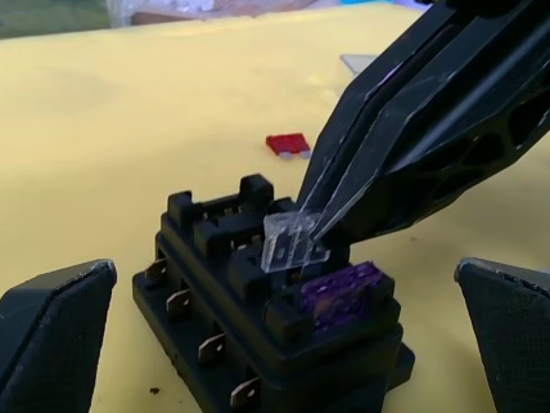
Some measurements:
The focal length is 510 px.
What's the z-distance of the surface at (230, 221) from the camera?
[1] 21.2 centimeters
[2] 13.0 centimeters
[3] 7.9 centimeters
Answer:
[2] 13.0 centimeters
Estimate the distance between the camera and the surface at (395, 225).
[1] 46.1 centimeters
[2] 18.6 centimeters
[3] 11.8 centimeters
[4] 29.3 centimeters
Answer:
[3] 11.8 centimeters
Depth of the surface at (198, 335) from the viewer?
[1] 18.2 centimeters
[2] 12.8 centimeters
Answer:
[2] 12.8 centimeters
What's the range from the camera to the surface at (526, 133)?
[1] 10.6 centimeters
[2] 5.8 centimeters
Answer:
[1] 10.6 centimeters
Between the surface at (70, 22) and the surface at (175, 346), which is nearer the lens?
[1] the surface at (175, 346)
[2] the surface at (70, 22)
Answer:
[1] the surface at (175, 346)
